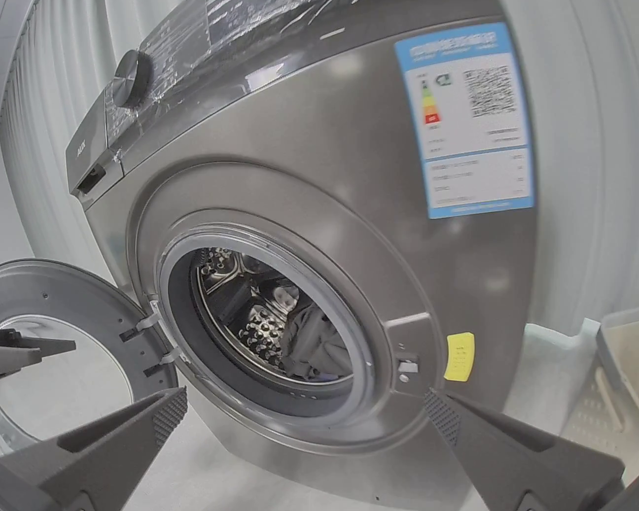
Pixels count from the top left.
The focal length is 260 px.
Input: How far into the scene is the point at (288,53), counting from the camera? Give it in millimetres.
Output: About 140 millimetres.
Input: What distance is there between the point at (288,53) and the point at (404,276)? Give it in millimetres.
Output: 174 millimetres or so.
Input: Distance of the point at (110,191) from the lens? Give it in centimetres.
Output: It's 27.8 centimetres away.
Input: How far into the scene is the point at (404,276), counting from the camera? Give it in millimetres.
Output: 186 millimetres, roughly.
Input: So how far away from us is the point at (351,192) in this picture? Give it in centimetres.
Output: I'd say 17.2 centimetres.
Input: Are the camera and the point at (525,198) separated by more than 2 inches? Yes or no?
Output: Yes
